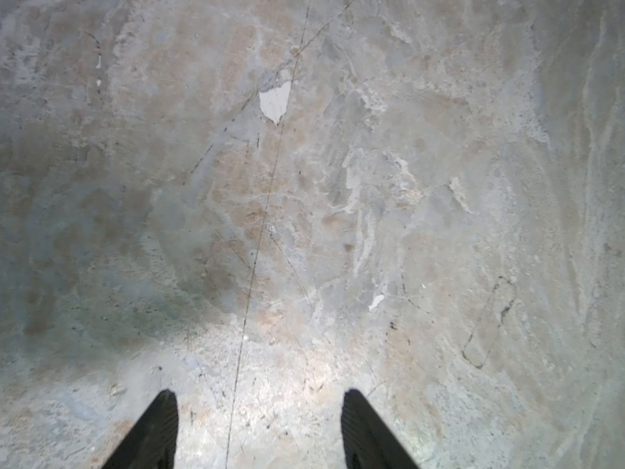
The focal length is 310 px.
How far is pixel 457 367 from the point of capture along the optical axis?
20.1cm

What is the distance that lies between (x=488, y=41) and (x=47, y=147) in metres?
0.249

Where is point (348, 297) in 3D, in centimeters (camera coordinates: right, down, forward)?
(1.7, 3.1, 16.9)

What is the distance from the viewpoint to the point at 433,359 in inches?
7.61

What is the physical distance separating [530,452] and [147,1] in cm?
32.8

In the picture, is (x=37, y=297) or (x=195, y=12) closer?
(x=37, y=297)

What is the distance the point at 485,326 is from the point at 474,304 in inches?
0.61

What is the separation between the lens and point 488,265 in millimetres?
210

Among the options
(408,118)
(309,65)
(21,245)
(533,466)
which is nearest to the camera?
(21,245)

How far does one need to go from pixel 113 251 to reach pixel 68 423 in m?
0.071

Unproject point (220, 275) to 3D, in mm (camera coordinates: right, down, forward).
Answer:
(-44, 18, 140)

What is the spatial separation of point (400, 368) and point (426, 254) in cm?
6.2

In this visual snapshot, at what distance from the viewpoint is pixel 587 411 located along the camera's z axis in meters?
0.251

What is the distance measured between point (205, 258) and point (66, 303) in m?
0.061

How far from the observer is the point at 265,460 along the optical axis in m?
0.152

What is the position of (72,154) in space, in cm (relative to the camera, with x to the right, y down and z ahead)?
(-10.1, -3.2, 11.3)

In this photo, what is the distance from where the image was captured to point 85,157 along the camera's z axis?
115 mm

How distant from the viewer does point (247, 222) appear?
0.145m

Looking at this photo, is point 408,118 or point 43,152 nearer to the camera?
point 43,152

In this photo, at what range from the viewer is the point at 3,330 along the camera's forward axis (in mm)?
104

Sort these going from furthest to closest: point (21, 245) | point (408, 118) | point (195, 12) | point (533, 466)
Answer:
point (533, 466) → point (408, 118) → point (195, 12) → point (21, 245)

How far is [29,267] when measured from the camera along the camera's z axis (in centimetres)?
10.8

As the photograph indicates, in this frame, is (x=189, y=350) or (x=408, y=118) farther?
(x=408, y=118)
